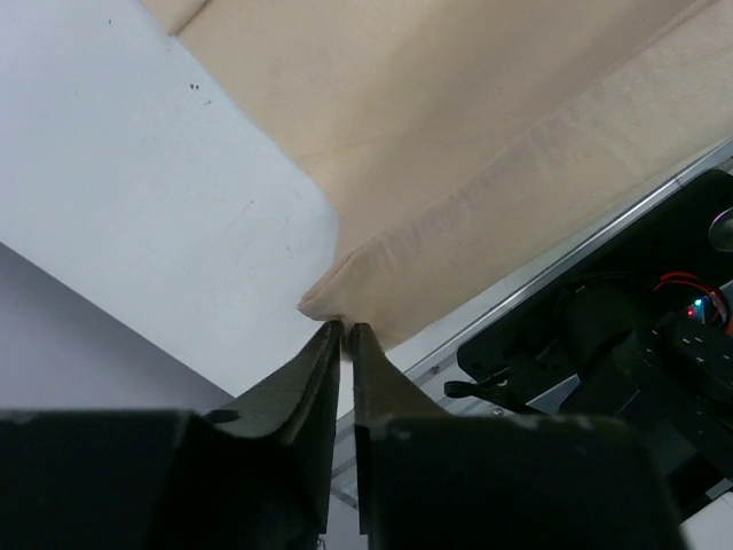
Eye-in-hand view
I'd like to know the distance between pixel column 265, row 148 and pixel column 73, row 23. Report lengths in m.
0.119m
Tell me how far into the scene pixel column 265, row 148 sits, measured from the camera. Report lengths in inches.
10.5in
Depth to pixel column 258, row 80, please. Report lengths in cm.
24.7cm
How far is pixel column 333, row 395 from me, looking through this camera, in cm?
9.5cm
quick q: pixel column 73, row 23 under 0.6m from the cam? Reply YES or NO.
YES
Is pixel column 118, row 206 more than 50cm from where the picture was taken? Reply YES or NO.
NO
